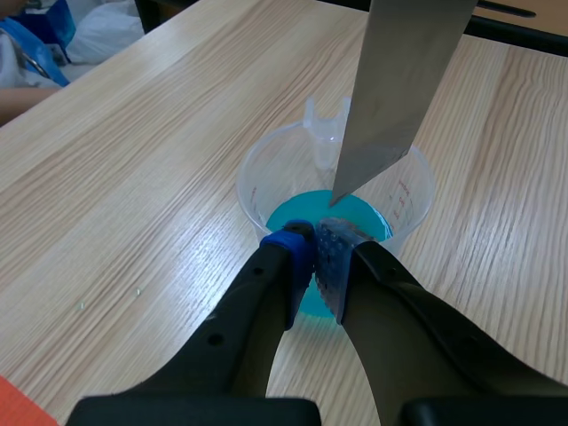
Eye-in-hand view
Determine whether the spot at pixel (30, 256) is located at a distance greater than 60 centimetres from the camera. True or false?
False.
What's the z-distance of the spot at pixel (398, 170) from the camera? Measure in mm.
188 millimetres.
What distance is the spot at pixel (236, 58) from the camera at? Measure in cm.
39.2 centimetres.
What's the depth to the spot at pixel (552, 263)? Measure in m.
0.240 metres.
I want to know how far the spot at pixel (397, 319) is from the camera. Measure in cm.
8.1 centimetres.
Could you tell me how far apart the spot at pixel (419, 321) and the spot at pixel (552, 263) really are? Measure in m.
0.229 metres.
